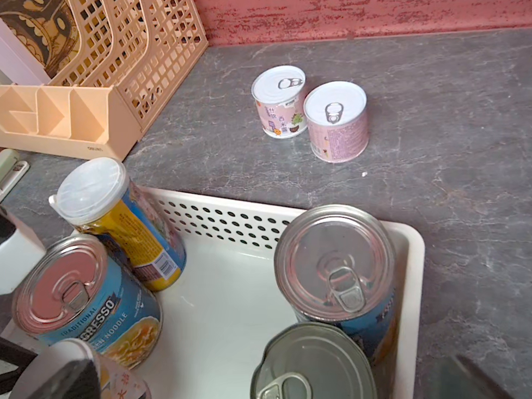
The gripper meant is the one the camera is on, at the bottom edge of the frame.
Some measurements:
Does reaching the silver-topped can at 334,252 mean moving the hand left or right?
I'd say right.

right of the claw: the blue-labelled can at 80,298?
no

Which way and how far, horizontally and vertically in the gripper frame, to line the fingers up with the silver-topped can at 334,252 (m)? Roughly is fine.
Shift 0.05 m right and 0.08 m down.

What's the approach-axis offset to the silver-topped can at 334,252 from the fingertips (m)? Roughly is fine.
About 0.15 m.

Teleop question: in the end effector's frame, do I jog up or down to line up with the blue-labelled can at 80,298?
Go down.

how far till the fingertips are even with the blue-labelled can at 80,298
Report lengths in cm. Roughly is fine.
16 cm forward.

